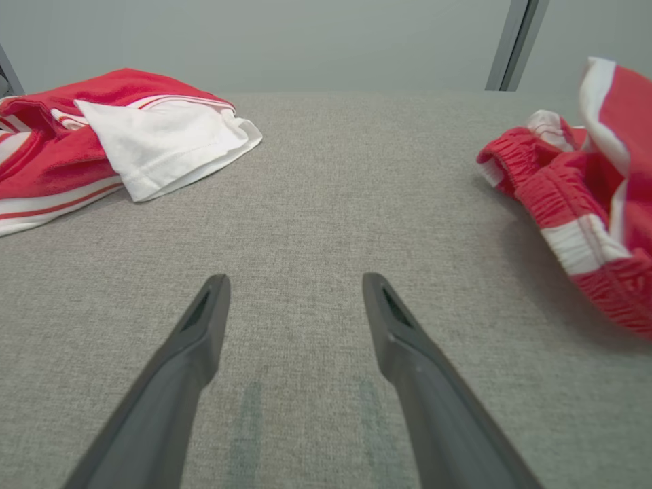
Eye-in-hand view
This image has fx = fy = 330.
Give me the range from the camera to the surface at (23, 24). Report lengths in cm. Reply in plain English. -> The estimated depth of the surface at (23, 24) from the camera is 54.5 centimetres.
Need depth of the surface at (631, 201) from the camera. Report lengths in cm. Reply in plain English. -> Measured from the camera, the surface at (631, 201) is 13.5 centimetres away.
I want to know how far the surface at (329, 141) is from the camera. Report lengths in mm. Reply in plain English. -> From the lens, the surface at (329, 141) is about 273 millimetres away.
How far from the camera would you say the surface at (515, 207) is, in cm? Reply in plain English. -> The distance from the camera to the surface at (515, 207) is 20.9 centimetres.
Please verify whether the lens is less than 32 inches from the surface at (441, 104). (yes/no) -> yes
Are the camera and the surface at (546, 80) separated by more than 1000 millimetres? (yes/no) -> no
